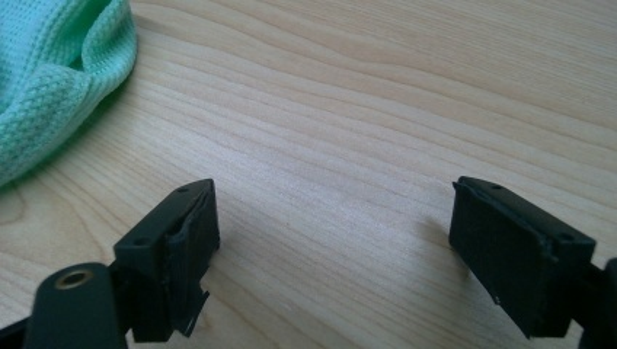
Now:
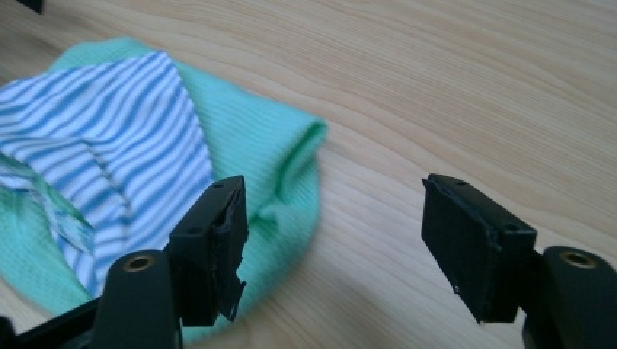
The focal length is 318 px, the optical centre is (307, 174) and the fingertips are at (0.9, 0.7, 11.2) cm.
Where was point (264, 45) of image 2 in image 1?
out of view
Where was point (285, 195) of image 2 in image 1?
[86, 66]
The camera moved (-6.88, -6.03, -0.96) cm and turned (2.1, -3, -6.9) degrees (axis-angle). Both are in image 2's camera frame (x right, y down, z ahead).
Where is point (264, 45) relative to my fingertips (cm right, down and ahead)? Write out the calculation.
Match in image 1: out of view, so can't triangulate
Depth by eye ≈ 22.0 cm
Right of the camera = (x − centre x) × depth ÷ focal length = (264 − 307) × 22.0 ÷ 318 = -3.0 cm
Down from the camera = (y − centre y) × depth ÷ focal length = (45 − 174) × 22.0 ÷ 318 = -8.9 cm
From the fingertips = (right, down, depth) − fingertips = (-3.0, -8.9, 22.0) − (0.9, 0.7, 11.2) = (-3.9, -9.6, 10.8) cm
Is that point where the fingertips would close? no
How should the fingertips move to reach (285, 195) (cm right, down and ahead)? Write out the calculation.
Match in image 1: (86, 66)
Lens distortion: small
Without the rotation = (86, 66) rotated by (-2.1, 3, 6.9) degrees = (125, 59)
Shift in x = 125 − 285 = -160 px
Pixels from centre = 125 − 307 = -182 px
Depth = (focal length × move right − pixels from centre × move ahead) ÷ shift = (318 × (-6.88) − (-182) × (-0.96)) ÷ (-160) = (-2187.84 − 174.72) ÷ (-160) = -2362.56 ÷ (-160) = 14.8 cm
Right of the camera = (x − centre x) × depth ÷ focal length = (285 − 307) × 14.8 ÷ 318 = -1.0 cm
Down from the camera = (y − centre y) × depth ÷ focal length = (195 − 174) × 14.8 ÷ 318 = 1.0 cm
From the fingertips = (right, down, depth) − fingertips = (-1.0, 1.0, 14.8) − (0.9, 0.7, 11.2) = (-1.9, 0.3, 3.6) cm
Is that point where the fingertips would close? no
